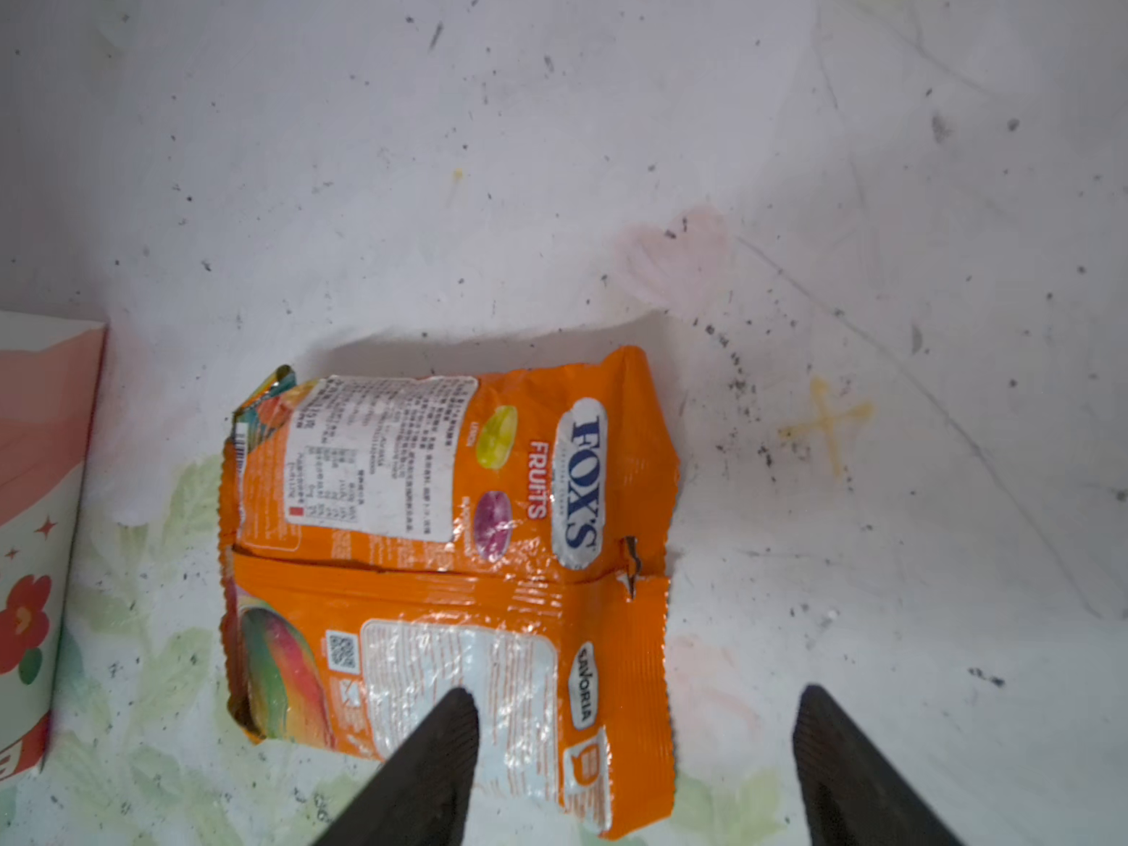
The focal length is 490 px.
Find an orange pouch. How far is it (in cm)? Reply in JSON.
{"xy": [510, 473], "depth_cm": 13.5}
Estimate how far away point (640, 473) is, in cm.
14.3
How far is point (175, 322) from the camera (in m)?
0.215
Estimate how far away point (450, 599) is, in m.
0.140
